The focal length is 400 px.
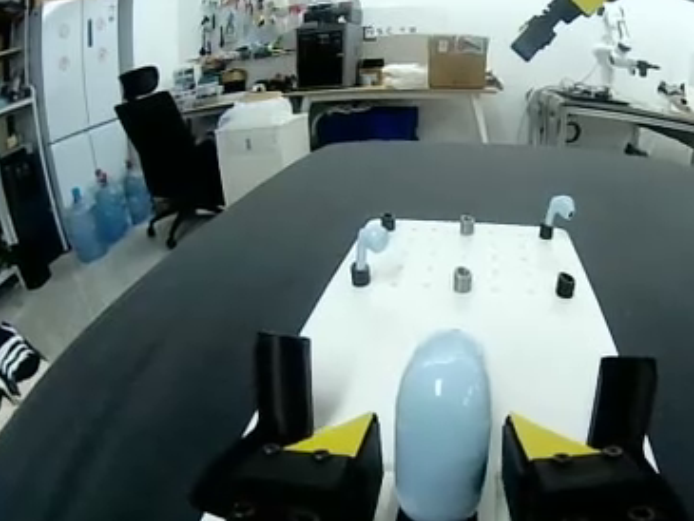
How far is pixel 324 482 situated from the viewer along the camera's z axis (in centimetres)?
7.3

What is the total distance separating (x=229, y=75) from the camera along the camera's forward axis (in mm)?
3133

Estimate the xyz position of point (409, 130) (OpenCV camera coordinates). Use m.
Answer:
(0.419, -0.931, 2.739)

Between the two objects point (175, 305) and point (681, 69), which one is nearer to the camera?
point (175, 305)

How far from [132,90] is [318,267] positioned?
7.206 feet

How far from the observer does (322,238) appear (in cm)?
32.8

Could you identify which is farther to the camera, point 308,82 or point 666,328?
point 308,82

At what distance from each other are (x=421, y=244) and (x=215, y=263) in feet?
0.530

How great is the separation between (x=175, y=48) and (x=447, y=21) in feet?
8.168

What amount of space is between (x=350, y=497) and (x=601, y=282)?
0.753ft

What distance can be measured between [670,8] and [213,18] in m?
3.790

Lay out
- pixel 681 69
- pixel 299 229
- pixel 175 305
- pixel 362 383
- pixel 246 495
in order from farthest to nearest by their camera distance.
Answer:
pixel 681 69
pixel 299 229
pixel 175 305
pixel 362 383
pixel 246 495

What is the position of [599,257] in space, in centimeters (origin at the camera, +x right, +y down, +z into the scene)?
(18.6, -0.3, 25.6)

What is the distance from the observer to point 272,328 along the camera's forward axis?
226 millimetres

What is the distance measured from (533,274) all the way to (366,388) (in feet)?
0.436

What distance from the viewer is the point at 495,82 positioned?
2.382 m

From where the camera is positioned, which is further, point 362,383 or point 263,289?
point 263,289

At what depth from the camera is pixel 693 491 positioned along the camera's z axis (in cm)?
8.9

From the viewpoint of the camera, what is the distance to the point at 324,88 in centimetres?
255.6

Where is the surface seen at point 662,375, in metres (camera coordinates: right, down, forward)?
(0.151, 0.058, 0.146)

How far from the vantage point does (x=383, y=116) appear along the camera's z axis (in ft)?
8.751

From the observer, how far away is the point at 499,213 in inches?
13.45

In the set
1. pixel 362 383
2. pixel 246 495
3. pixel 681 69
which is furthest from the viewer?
pixel 681 69
